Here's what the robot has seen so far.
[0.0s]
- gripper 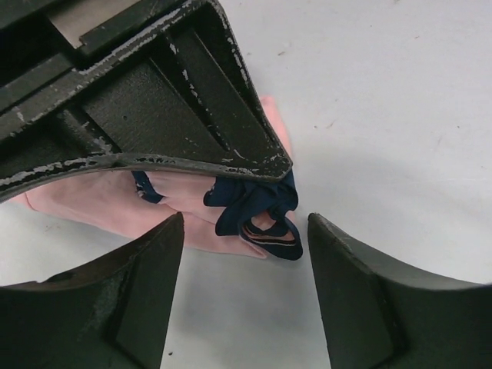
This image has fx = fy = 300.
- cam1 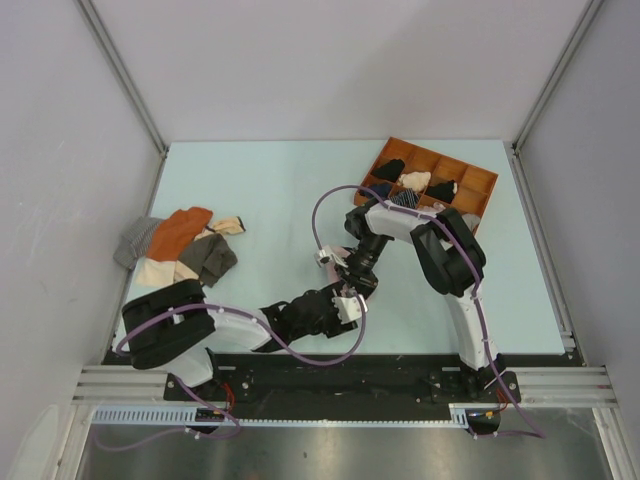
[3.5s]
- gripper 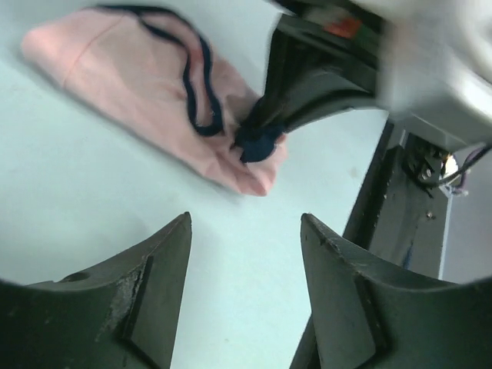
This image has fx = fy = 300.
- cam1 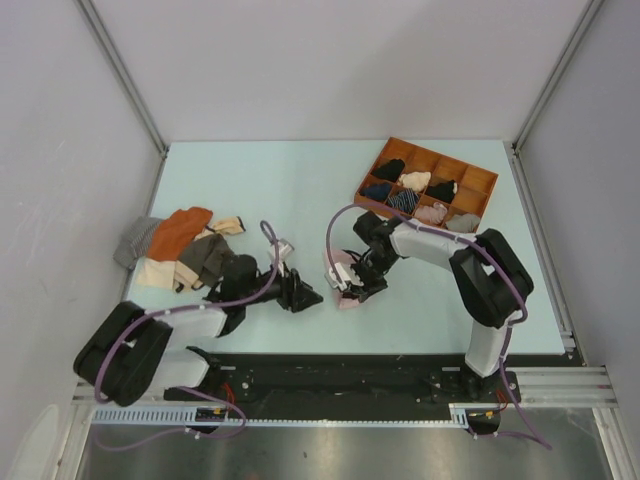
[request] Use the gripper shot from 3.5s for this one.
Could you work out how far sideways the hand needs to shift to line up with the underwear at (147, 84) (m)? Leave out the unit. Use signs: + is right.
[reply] -0.071
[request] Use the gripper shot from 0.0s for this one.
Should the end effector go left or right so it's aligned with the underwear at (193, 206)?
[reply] left
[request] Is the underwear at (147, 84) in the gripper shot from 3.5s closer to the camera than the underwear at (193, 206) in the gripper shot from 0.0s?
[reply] nope
